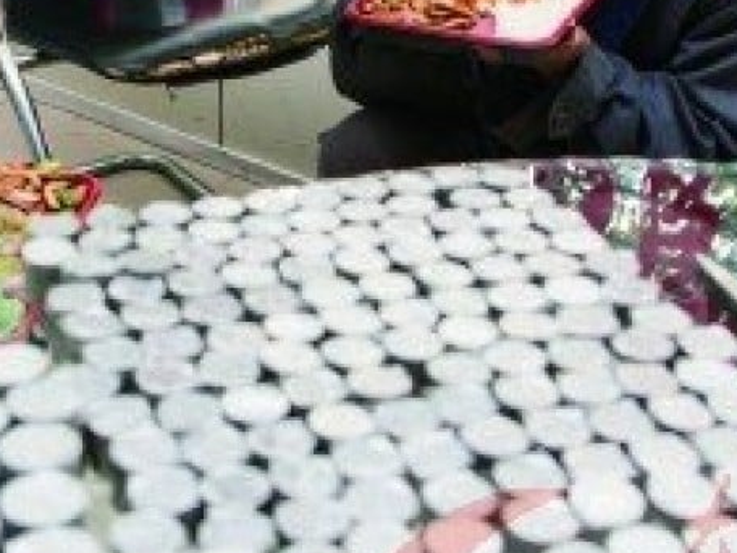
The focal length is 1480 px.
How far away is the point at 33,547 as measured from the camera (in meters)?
0.77

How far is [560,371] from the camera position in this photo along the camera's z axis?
0.99 m

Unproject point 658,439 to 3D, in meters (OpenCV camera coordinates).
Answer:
(0.17, 0.10, 0.93)

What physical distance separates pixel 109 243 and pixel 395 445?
32cm

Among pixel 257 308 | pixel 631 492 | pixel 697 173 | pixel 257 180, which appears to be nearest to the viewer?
pixel 631 492

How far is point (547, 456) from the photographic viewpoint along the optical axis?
90cm

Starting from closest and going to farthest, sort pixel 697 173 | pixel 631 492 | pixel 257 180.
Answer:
pixel 631 492, pixel 697 173, pixel 257 180

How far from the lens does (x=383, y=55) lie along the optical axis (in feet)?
5.61

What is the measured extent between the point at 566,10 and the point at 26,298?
64 cm

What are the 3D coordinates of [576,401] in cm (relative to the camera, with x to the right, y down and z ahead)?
(13, 8, 96)

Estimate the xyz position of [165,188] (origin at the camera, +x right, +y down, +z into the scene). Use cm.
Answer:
(-33, -14, 241)

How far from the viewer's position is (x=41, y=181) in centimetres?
115

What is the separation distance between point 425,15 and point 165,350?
547 millimetres

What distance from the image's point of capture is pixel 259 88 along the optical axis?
2725mm

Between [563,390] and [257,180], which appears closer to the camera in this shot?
[563,390]

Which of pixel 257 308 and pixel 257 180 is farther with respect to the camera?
pixel 257 180

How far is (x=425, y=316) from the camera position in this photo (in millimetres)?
1045

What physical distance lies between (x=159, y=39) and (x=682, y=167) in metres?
0.83

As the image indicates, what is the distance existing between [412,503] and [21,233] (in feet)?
1.32

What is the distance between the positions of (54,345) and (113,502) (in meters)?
0.17

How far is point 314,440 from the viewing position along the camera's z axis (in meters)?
0.90

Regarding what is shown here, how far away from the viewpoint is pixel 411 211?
3.92 feet

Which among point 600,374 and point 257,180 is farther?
point 257,180
